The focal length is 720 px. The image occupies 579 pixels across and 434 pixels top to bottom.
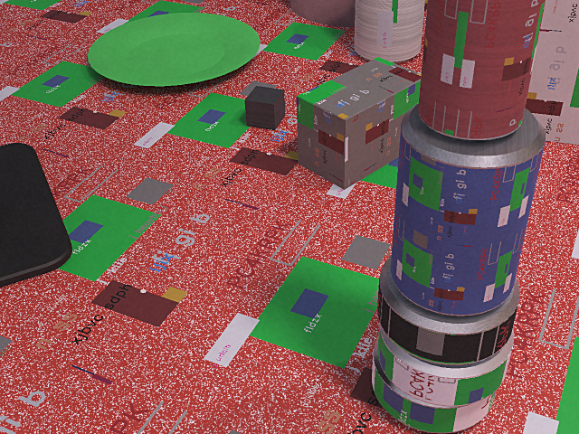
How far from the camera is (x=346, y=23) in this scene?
1002 millimetres

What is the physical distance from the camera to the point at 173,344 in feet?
1.80

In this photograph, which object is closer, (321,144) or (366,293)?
(366,293)

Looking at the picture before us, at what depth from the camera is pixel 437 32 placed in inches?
13.23

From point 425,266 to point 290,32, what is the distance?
66.5cm

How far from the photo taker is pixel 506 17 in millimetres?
317

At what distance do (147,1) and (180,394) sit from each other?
0.76 m

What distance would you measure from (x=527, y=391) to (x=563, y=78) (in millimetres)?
347

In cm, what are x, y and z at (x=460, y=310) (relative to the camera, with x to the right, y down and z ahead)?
(9.7, 5.3, 41.0)

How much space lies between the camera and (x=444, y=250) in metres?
0.39

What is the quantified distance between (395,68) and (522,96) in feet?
1.28

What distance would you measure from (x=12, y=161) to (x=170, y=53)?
288 millimetres

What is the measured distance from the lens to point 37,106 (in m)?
0.85

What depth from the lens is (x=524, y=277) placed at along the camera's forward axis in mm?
596

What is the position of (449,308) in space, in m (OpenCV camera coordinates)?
(0.091, 0.052, 0.411)

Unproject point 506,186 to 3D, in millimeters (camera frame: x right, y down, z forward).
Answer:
(108, -15, 360)

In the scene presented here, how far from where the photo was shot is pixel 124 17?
1057 mm

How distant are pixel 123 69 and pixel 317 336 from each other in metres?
0.50

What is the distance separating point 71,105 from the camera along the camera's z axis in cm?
85.2
